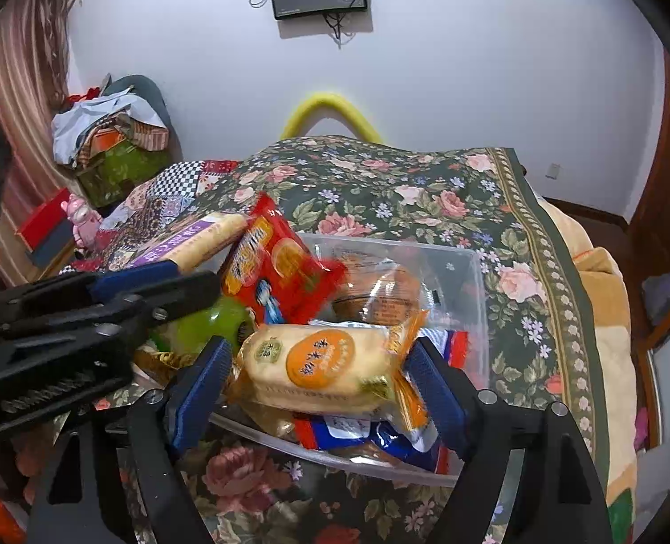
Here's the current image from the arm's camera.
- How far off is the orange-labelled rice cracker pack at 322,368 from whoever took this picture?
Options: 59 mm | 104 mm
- 104 mm
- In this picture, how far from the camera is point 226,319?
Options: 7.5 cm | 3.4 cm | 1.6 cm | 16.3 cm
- 16.3 cm
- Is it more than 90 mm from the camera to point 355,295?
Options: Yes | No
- Yes
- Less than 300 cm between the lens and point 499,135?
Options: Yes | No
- Yes
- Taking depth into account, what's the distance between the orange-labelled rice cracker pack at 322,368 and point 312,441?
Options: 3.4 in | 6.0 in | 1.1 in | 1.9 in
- 1.9 in
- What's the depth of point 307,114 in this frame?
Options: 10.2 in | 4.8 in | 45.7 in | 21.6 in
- 45.7 in
